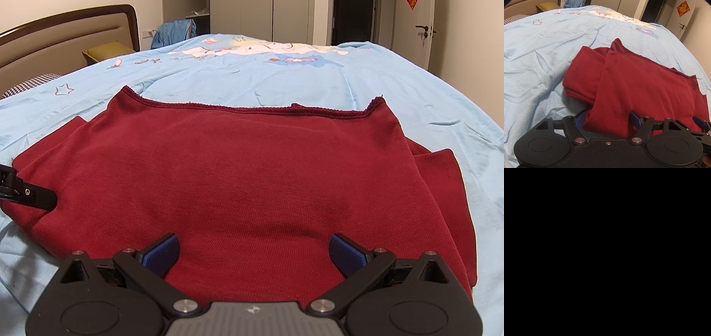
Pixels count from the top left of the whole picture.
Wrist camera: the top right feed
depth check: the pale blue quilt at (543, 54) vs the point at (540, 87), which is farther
pale blue quilt at (543, 54)
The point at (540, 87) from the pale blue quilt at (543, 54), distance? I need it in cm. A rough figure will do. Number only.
13
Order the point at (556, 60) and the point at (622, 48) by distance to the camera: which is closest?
point at (556, 60)
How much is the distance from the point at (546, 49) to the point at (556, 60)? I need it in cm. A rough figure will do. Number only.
7
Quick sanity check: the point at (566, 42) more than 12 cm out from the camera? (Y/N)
Y
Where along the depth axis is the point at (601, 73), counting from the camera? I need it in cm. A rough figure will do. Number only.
18
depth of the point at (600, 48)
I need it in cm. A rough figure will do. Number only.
25
